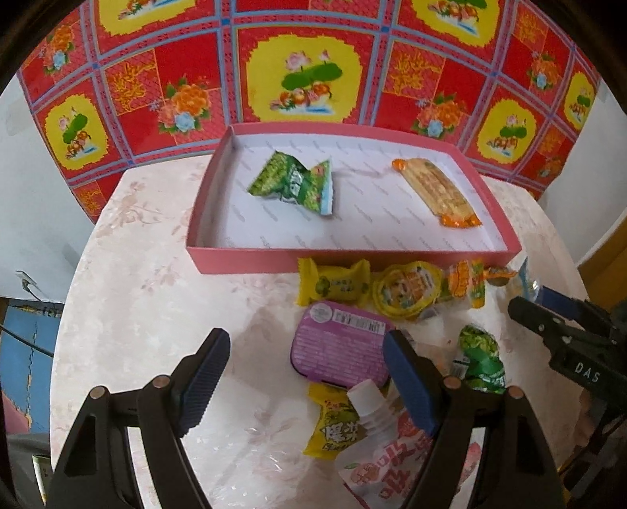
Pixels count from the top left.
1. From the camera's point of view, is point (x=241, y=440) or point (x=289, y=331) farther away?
It's point (x=289, y=331).
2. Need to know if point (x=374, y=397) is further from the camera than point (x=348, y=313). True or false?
false
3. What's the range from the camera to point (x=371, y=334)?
131 mm, roughly.
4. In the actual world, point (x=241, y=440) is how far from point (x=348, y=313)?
Roughly 99 mm in a straight line.
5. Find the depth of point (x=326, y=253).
Around 145 mm.
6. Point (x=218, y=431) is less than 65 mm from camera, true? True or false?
false
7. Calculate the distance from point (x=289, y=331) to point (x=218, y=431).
About 78 mm apart.
